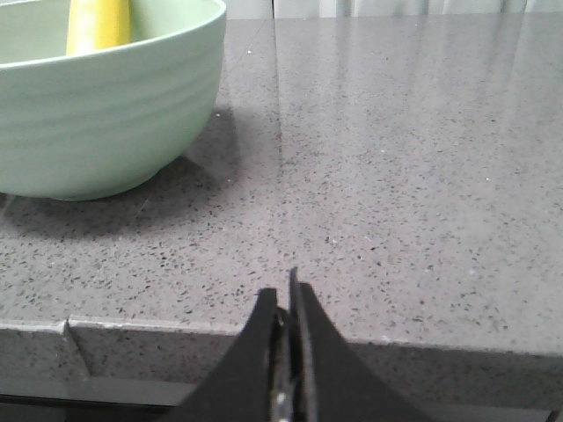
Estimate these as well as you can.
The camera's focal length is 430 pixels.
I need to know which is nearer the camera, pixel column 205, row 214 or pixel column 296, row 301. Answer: pixel column 296, row 301
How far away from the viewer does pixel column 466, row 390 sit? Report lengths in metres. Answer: 0.181
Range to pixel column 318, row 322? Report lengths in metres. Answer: 0.092
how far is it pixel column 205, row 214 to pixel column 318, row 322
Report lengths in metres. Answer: 0.169
